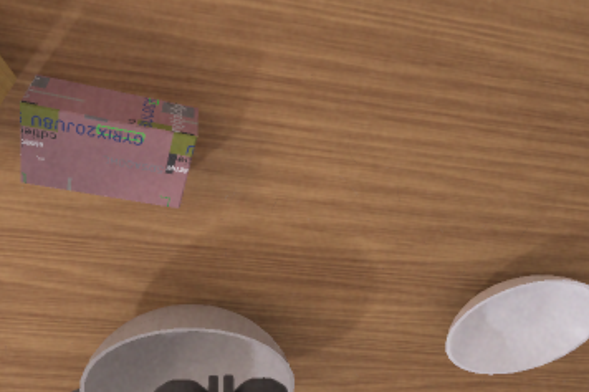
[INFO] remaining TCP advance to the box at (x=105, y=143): 5 inches.
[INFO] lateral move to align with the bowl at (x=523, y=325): Right: 9 inches.
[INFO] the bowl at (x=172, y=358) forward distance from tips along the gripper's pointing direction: 7 inches.
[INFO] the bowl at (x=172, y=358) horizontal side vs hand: Left.
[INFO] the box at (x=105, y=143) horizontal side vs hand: Left.
